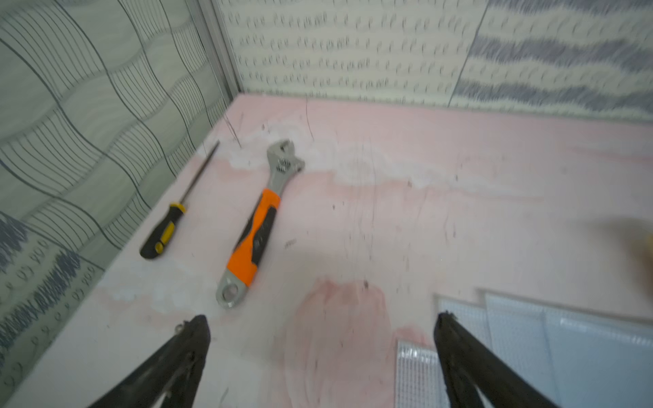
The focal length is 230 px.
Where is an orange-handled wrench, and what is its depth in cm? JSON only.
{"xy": [260, 225], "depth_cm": 23.1}
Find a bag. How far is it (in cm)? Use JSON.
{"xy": [565, 346], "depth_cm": 16.8}
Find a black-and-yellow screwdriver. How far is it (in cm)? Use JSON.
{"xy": [169, 230], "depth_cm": 23.9}
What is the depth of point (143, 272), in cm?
22.3
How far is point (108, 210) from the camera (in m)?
0.262
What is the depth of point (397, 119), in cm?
34.4
